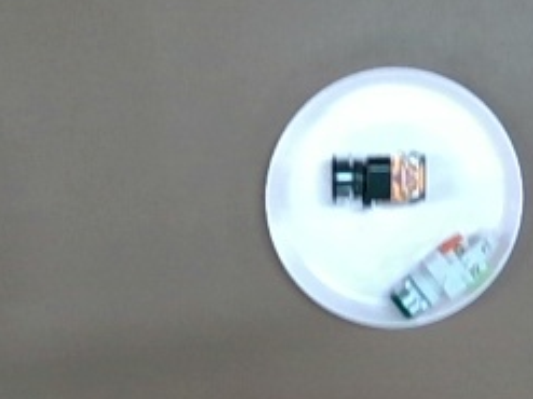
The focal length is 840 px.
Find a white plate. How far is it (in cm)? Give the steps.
Pixel: (344, 253)
Edges: (393, 67), (393, 326)
Span in the image = 326 − 67 = 259 px
Real span ≈ 18.7 cm
Depth = focal length × real span ÷ span in the image = 840 × 18.7 ÷ 259 = 60.6 cm
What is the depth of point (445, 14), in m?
0.600
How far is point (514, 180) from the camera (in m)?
0.600
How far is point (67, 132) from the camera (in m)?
0.622
